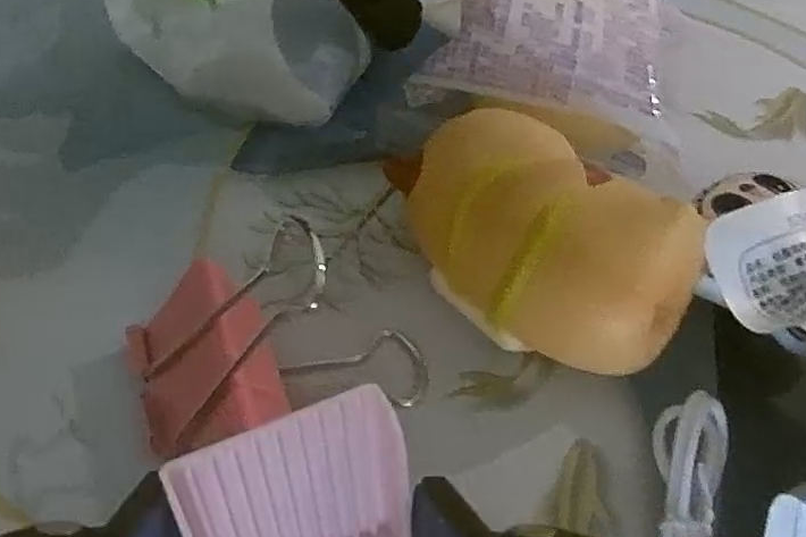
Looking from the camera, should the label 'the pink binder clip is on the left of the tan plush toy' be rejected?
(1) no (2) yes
(1)
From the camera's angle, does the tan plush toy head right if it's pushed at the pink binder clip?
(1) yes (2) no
(2)
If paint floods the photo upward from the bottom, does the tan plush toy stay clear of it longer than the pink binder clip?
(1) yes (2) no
(1)
